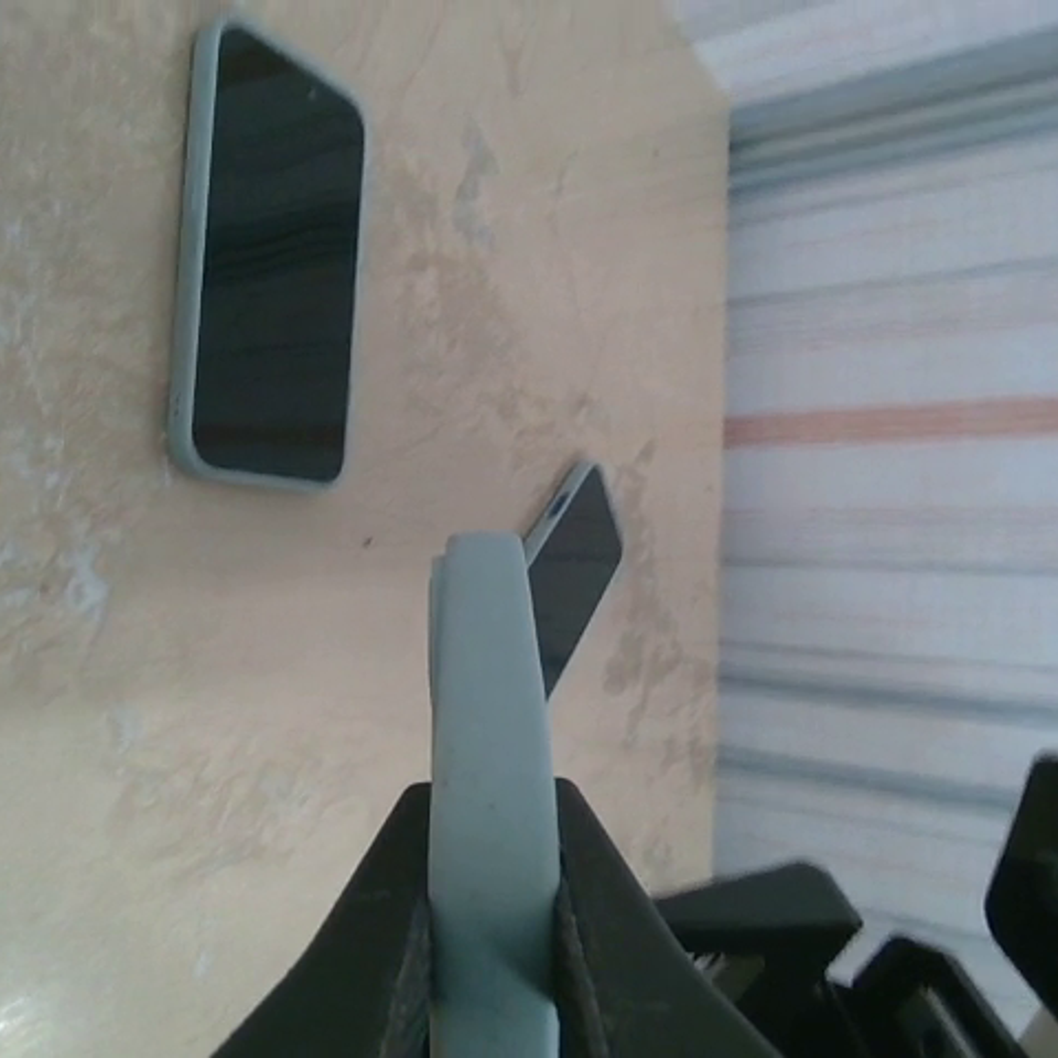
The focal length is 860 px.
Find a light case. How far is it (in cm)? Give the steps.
Pixel: (267, 254)
Endpoints: (254, 482), (282, 49)
Size in the image = √((282 - 254)² + (482 - 49)²) = 434 px
Actual size ≈ 14.8 cm
Depth = focal length × actual size / size in the image = 860 × 14.8 / 434 = 29.3 cm
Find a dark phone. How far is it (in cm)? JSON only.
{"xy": [576, 563], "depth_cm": 47.6}
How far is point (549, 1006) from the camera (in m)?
0.073
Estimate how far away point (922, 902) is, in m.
0.686
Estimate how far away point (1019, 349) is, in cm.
66.2
